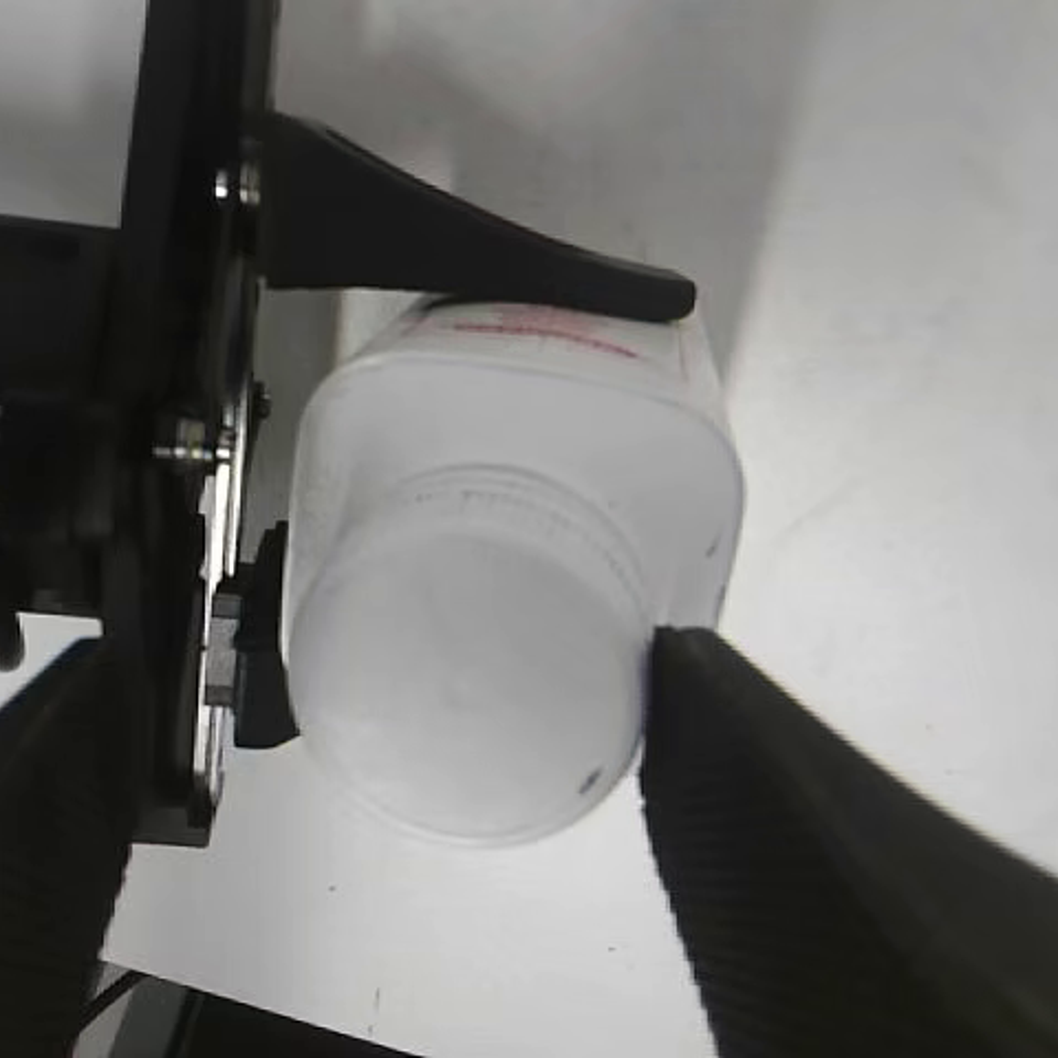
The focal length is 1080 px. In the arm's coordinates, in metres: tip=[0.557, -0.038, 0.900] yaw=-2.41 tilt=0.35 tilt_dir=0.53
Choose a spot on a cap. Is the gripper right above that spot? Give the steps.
Cap: at (463, 664)
Going straight down, the gripper lands at: (391, 715)
Error right in the picture ≈ 0.007 m
Error up in the picture ≈ 0.007 m
Picture right, in the arm's axes = (cos(yaw), sin(yaw)) = (cos(-2.41), sin(-2.41)) = (-0.744, -0.668)
Picture up, in the arm's axes = (-sin(yaw), cos(yaw)) = (0.668, -0.744)
Move = error right · picture right + error up · picture up = 0.007 · (-0.744, -0.668) + 0.007 · (0.668, -0.744) = (-0.001, -0.010) m
New position = tip + move = (0.557, -0.038) + (-0.001, -0.010) = (0.556, -0.048) m
Distance to move = √((-0.001)² + (-0.010)²) = 0.010 m
Lined up (within 0.02 m)? 0.010 < 0.02, so yes
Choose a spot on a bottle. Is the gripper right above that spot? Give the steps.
Bottle: at (574, 386)
Going straight down, the gripper lands at: (391, 715)
Error right in the picture ≈ 0.013 m
Error up in the picture ≈ 0.031 m
Picture right, in the arm's axes = (cos(yaw), sin(yaw)) = (cos(-2.41), sin(-2.41)) = (-0.744, -0.668)
Picture up, in the arm's axes = (-sin(yaw), cos(yaw)) = (0.668, -0.744)
Move = error right · picture right + error up · picture up = 0.013 · (-0.744, -0.668) + 0.031 · (0.668, -0.744) = (0.011, -0.032) m
New position = tip + move = (0.557, -0.038) + (0.011, -0.032) = (0.568, -0.070) m
Distance to move = √(0.011² + (-0.032)²) = 0.034 m
Lined up (within 0.02 m)? 0.034 ≥ 0.02, so no
